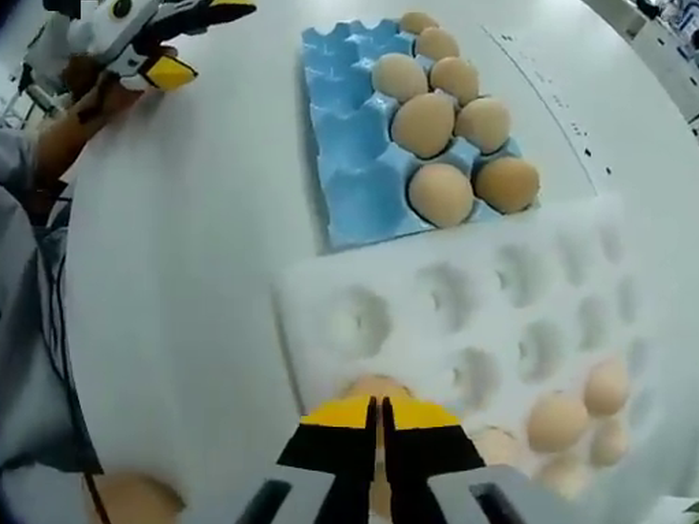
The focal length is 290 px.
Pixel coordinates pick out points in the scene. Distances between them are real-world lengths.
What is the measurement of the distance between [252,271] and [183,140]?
15.7cm

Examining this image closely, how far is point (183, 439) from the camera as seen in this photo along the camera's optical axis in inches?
6.48

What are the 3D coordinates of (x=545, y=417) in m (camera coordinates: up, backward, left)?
(-0.098, -0.129, -0.118)

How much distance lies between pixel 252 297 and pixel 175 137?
0.607ft

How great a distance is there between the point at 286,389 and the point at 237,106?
0.814ft

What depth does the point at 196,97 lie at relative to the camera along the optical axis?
24.2cm

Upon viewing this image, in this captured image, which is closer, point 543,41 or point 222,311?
point 222,311

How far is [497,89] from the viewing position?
0.232 meters

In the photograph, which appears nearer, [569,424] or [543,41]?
[569,424]

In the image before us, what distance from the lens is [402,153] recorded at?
0.566ft

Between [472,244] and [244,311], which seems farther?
[244,311]

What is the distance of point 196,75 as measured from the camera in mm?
168

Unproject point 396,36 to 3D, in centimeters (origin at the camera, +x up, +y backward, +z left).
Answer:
(21.3, -20.8, -3.7)

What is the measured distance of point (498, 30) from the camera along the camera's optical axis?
266mm

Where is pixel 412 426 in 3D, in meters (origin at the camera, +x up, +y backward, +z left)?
(-0.057, -0.087, -0.020)

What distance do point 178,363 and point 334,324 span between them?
0.131m

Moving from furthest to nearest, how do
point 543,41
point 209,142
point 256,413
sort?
point 543,41
point 209,142
point 256,413

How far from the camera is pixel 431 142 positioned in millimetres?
172

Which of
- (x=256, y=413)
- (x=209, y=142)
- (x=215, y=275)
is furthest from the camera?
(x=209, y=142)

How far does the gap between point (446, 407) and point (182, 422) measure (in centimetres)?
18.9

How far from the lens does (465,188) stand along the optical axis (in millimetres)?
160

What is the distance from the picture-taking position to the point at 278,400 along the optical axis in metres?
0.173

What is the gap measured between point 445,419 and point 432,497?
0.138 ft
